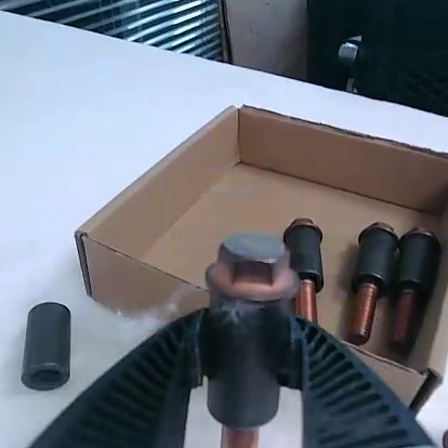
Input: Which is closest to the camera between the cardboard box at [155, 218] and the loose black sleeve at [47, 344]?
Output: The loose black sleeve.
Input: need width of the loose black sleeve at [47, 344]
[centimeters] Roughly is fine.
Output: 2cm.
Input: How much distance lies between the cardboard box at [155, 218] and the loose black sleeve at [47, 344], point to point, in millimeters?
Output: 85mm.
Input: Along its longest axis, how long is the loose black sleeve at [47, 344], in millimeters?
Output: 39mm.
